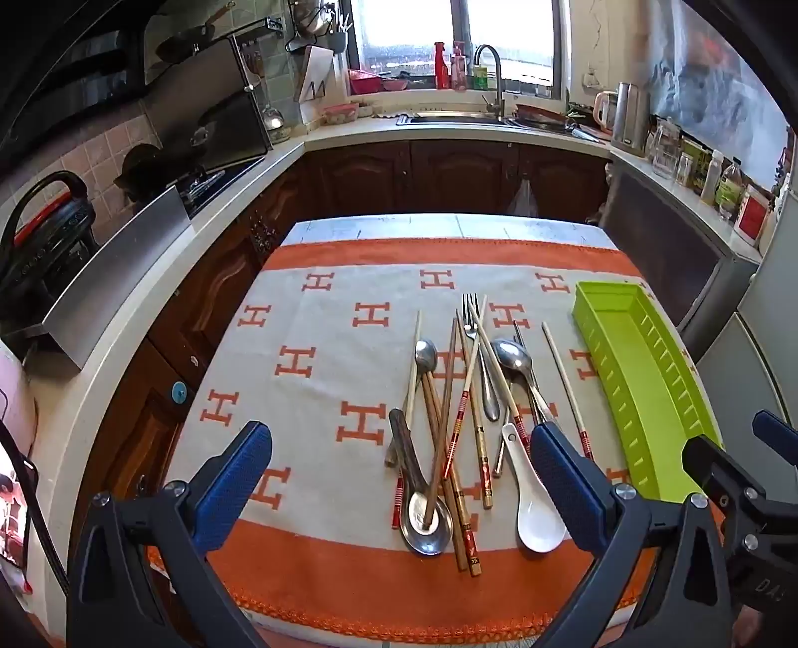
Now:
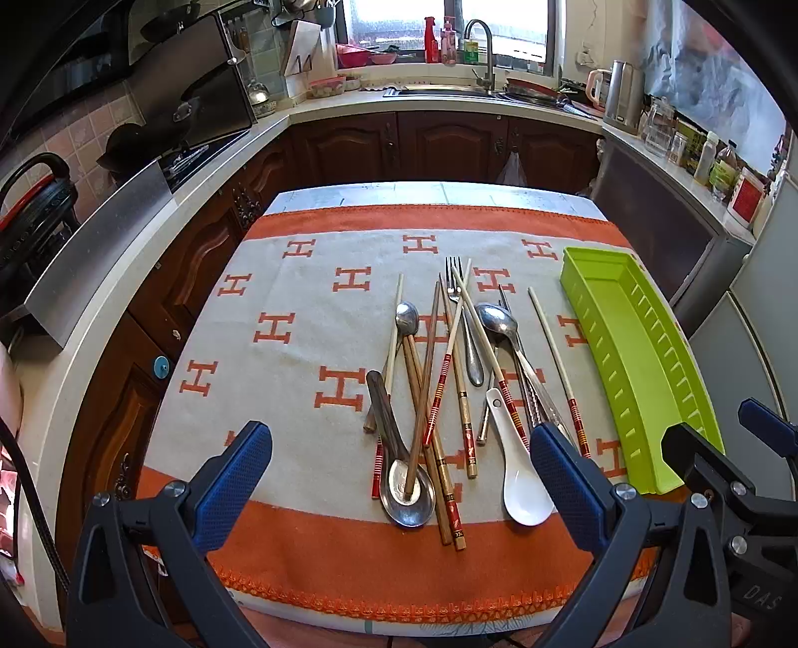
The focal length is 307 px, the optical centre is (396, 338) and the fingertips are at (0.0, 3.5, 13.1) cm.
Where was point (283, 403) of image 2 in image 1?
[305, 436]
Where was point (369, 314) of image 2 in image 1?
[389, 350]
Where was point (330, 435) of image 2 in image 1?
[352, 468]
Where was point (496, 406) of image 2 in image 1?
[511, 440]
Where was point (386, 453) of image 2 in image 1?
[406, 486]
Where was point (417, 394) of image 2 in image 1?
[436, 429]
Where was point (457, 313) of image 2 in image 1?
[474, 350]
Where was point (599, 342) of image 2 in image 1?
[609, 375]
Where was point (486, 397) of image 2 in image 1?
[501, 431]
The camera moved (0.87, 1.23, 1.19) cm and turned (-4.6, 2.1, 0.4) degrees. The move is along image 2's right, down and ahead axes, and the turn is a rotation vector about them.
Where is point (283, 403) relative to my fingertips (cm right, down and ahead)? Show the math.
Match in image 1: (305, 436)
Lens distortion: too large to triangulate
Depth by eye ≈ 27.6 cm
Right of the camera ≈ -10.9 cm
Down from the camera ≈ 6.2 cm
From the fingertips = (right, down, depth) − fingertips = (-10.9, 6.2, 27.6) − (0.0, 3.5, 13.1) = (-10.9, 2.7, 14.5) cm
Would the fingertips close on that exact spot? no
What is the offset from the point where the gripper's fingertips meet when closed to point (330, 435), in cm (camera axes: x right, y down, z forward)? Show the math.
Match in image 1: (352, 468)
Lens distortion: small
With the camera's turn undone = (352, 468) rotated by (4.6, -2.1, -0.4) degrees = (343, 441)
Parallax in x = 343 − 330 = 13 px
Pixels from centre = 343 − 396 = -53 px
Depth = (focal length × move right − pixels from centre × move ahead) / parallax = (307 × 0.87 − (-53) × 1.19) / 13 = (267.09 − (-63.07)) / 13 = 330.16 / 13 = 25.4 cm
Right of the camera ≈ -5.8 cm
Down from the camera ≈ 8.5 cm
From the fingertips = (right, down, depth) − fingertips = (-5.8, 8.5, 25.4) − (0.0, 3.5, 13.1) = (-5.8, 5.0, 12.3) cm
Would the fingertips close on that exact spot? no
